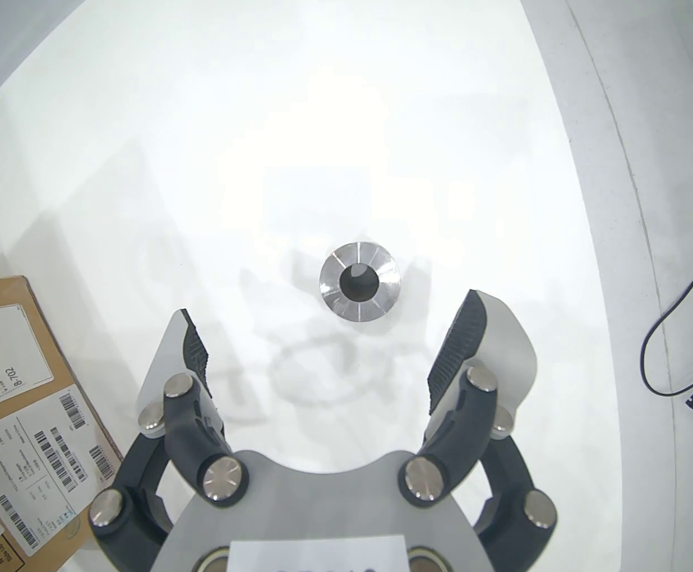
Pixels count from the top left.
Looking at the short hollow metal sleeve at [358, 280] and point [529, 252], what sits nearer the lens is the short hollow metal sleeve at [358, 280].
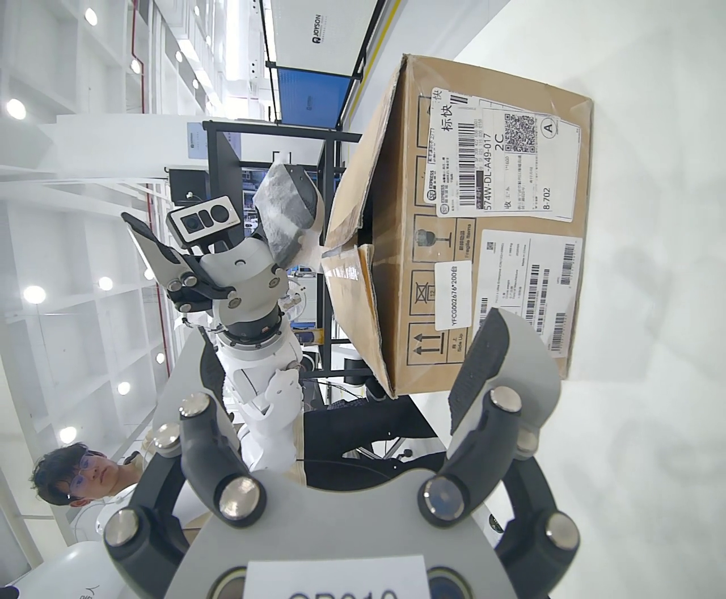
Looking at point [110, 245] and the box at [499, 187], what sits nearer the lens is the box at [499, 187].
